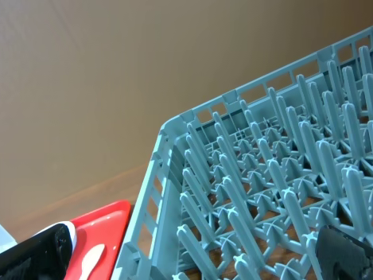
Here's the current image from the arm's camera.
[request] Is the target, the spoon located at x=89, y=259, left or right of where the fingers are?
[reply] The spoon located at x=89, y=259 is positioned to the gripper's left.
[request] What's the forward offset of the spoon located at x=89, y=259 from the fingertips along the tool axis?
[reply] The remaining forward travel before the fingers are even with the spoon located at x=89, y=259 is 230 mm.
